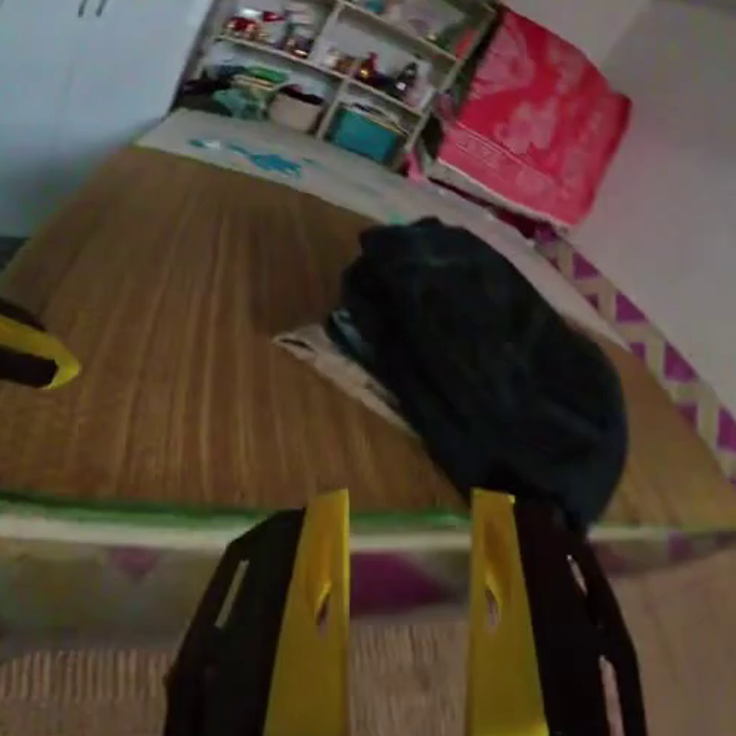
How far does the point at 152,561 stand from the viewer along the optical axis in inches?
12.06

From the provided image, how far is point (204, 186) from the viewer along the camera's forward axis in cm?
97.5

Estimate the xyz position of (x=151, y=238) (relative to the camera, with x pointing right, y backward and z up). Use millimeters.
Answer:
(-374, -692, 244)

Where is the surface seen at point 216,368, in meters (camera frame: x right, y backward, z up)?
(-0.185, -0.506, 0.006)

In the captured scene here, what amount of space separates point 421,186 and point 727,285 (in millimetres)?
1667

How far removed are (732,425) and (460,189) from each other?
1.881 metres

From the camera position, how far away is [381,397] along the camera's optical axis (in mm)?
562

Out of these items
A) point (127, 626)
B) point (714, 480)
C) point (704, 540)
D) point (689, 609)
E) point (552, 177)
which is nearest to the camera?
point (127, 626)

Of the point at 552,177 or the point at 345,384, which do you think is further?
the point at 552,177

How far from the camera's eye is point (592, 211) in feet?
7.796

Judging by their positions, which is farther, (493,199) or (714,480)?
(493,199)

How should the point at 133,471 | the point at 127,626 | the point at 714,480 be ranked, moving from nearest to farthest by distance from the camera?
the point at 127,626, the point at 133,471, the point at 714,480

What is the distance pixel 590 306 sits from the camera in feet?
7.142

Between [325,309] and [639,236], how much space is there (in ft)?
7.085

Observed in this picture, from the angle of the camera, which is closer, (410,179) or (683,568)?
(683,568)

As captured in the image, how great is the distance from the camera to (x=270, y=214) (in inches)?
38.82

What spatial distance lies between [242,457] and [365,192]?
1436mm

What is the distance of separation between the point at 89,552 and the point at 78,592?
1.43 inches

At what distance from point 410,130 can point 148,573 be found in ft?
8.817

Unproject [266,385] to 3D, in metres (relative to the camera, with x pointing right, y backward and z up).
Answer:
(-0.125, -0.517, -0.018)

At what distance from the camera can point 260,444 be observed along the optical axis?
44.2 cm

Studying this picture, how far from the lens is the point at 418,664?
313mm

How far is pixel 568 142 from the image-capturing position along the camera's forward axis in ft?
7.312
